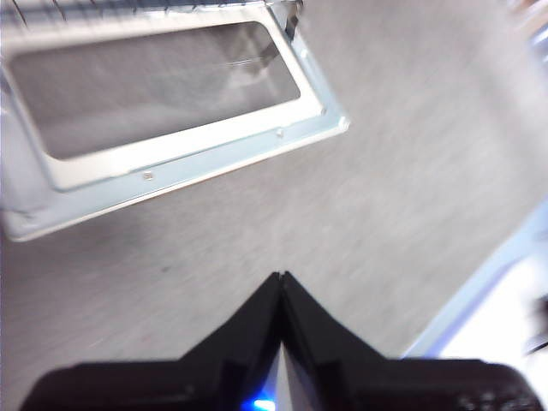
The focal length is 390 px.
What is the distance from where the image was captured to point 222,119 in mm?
370

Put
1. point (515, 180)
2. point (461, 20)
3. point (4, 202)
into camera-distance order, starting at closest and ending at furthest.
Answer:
point (4, 202)
point (515, 180)
point (461, 20)

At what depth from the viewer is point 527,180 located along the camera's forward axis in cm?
61.1

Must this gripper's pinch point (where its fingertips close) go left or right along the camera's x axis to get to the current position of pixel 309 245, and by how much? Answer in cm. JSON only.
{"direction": "right", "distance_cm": 2.7}

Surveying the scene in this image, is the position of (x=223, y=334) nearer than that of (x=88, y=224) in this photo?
Yes

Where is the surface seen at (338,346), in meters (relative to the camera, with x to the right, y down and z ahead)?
(0.012, 0.030, 0.083)

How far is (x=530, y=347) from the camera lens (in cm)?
48.8

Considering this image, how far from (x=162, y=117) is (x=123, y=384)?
0.315 metres

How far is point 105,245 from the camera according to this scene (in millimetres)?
285

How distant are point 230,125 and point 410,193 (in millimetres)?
250

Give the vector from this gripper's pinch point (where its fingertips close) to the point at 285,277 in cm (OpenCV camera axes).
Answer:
(0.1, -0.7, 0.1)

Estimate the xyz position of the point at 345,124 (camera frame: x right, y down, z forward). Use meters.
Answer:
(0.064, -0.080, 0.382)

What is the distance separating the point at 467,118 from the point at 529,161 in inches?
5.79

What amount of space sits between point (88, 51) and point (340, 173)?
0.862 feet

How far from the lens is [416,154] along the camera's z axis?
49.5 cm

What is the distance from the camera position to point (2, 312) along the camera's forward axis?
243 mm

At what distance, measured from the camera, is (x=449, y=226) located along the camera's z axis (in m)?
0.483

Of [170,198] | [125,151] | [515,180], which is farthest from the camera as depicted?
[515,180]

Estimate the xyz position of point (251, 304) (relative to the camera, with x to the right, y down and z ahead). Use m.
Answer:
(-0.008, 0.027, 0.105)

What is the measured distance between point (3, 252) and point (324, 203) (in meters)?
0.269

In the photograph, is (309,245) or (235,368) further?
(309,245)

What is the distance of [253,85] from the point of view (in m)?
0.404

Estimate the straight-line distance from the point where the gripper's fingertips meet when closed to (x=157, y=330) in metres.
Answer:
0.192

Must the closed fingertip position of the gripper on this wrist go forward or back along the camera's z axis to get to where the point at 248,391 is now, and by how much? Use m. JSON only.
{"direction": "back", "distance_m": 0.048}

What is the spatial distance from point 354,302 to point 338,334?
0.300 m

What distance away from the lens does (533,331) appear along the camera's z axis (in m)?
0.500

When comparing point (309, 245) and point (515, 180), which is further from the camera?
point (515, 180)
